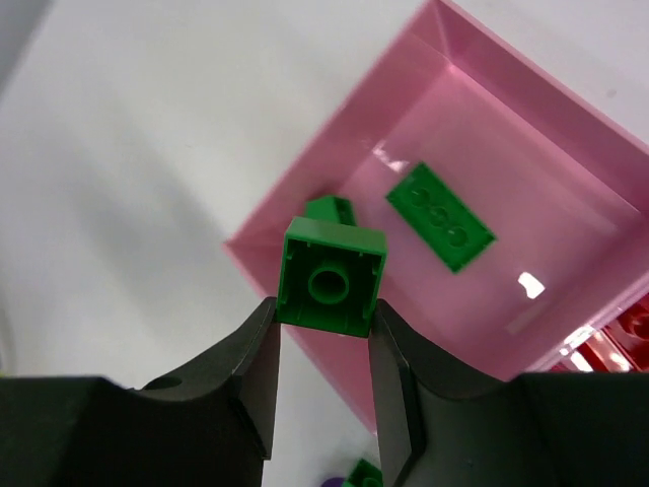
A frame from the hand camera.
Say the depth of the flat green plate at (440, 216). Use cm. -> 23.6 centimetres
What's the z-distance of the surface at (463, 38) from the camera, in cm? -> 19.5 centimetres
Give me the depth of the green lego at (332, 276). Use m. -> 0.140 metres
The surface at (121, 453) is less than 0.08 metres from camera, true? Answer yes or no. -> yes
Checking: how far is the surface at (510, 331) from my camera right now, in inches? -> 9.0 inches
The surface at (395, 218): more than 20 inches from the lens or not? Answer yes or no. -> no
